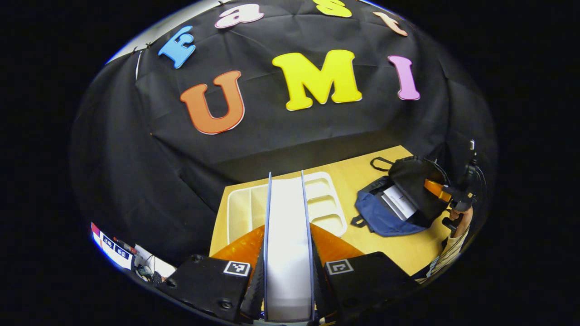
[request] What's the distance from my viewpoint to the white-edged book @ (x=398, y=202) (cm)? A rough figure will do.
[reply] It's roughly 38cm from the lens.
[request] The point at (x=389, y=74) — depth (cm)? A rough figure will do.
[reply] Around 41cm.
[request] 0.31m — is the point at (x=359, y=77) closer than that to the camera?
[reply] no
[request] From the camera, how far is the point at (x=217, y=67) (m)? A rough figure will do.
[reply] Its depth is about 0.40m.
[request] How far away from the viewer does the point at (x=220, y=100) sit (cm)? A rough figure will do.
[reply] Approximately 50cm.
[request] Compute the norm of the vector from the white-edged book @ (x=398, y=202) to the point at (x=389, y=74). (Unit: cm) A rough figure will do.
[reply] My estimate is 64cm.
